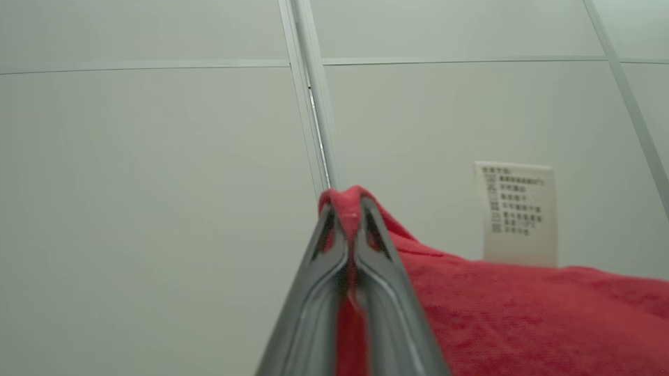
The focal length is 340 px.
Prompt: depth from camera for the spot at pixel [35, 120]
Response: 63.0 cm.

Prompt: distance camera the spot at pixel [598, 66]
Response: 91.1 cm.

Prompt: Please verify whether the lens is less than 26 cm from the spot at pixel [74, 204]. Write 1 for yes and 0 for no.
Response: 0

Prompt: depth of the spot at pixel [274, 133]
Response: 72.5 cm.

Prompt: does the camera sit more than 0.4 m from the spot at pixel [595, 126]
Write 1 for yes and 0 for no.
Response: 1

